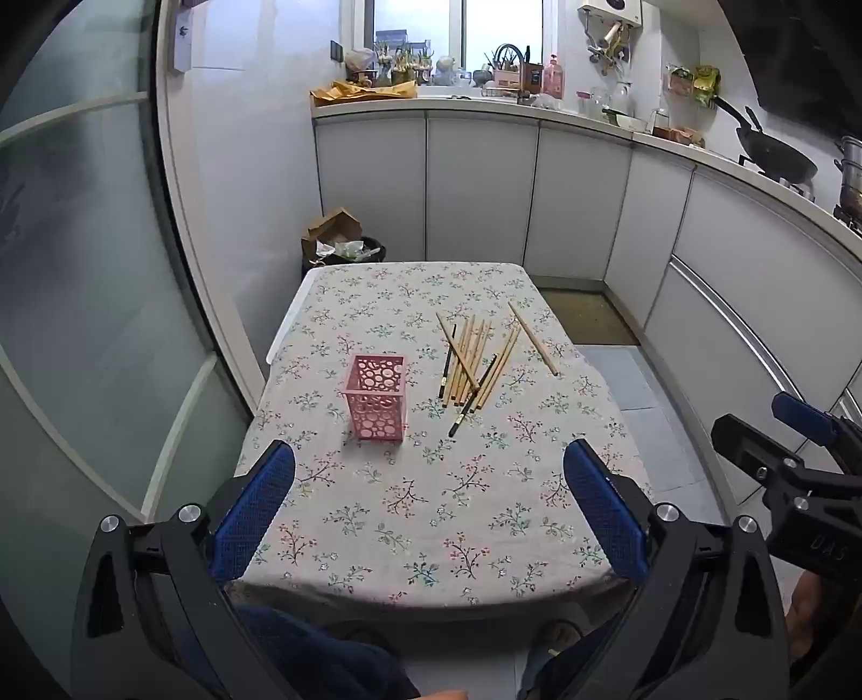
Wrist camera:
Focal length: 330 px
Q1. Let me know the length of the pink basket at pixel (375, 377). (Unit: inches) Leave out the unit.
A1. 4.8

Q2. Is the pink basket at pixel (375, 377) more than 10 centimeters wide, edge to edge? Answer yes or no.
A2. No

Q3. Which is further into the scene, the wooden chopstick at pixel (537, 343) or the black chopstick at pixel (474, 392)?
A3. wooden chopstick

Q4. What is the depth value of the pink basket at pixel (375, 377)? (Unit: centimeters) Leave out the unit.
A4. 47.4

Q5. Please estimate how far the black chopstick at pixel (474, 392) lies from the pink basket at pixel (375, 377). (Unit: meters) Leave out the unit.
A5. 0.164

